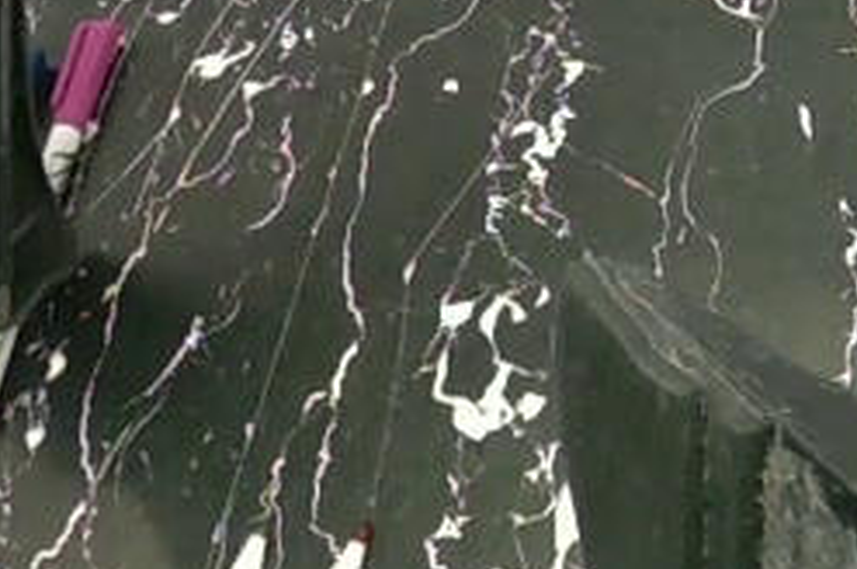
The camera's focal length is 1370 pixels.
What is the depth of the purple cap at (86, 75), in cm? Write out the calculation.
True size ~ 3.7 cm
Edges: (69, 123), (105, 22)
Apparent size = sqrt((105 - 69)**2 + (123 - 22)**2) = 107 px
Depth = focal length * true size / apparent size = 1370 * 3.7 / 107 = 47.4 cm
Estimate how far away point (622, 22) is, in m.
0.403
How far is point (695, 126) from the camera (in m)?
0.379
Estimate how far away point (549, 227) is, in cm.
38.0
